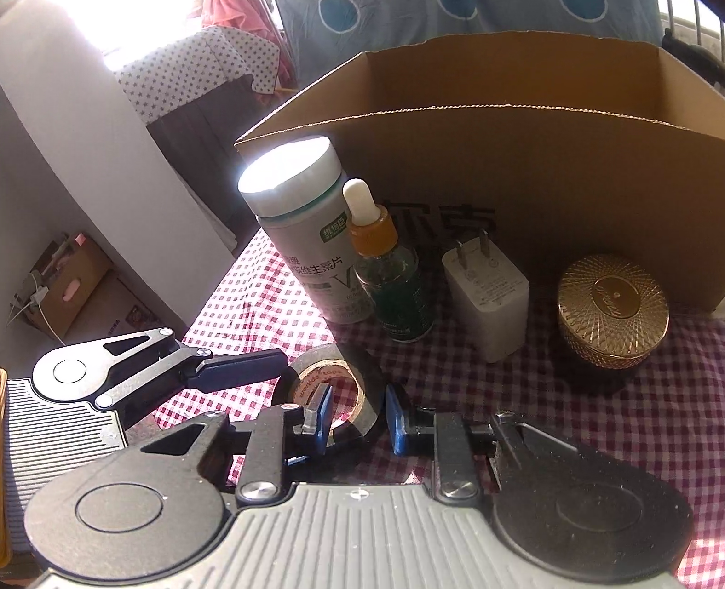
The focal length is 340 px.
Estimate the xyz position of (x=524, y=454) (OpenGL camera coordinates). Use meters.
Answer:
(0.035, -0.034, -0.062)

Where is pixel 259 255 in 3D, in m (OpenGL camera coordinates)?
(-0.087, 0.033, -0.282)

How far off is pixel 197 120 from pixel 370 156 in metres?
1.00

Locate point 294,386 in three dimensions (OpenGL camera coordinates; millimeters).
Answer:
(-36, -48, -175)

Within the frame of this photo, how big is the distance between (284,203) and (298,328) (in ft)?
0.32

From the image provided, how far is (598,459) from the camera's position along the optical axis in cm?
5.4

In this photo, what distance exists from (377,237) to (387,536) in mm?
115

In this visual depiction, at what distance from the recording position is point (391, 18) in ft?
3.55

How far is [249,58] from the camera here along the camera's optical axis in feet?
3.17

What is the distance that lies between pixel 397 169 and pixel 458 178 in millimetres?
29

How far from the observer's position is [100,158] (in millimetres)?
589

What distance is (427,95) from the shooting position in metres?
0.30

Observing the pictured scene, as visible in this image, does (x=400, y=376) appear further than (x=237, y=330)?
No

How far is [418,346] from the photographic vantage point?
7.17 inches

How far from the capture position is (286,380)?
17.8cm

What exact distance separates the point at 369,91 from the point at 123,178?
0.69 meters

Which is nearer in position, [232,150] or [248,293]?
[248,293]

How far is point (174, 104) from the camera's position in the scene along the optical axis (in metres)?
0.78

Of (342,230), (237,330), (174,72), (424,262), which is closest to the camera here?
(342,230)

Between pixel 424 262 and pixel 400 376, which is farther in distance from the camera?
pixel 424 262

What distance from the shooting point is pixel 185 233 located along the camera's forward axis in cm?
85.9

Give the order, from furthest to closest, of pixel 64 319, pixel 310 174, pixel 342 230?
1. pixel 64 319
2. pixel 342 230
3. pixel 310 174

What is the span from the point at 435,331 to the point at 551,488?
0.448ft
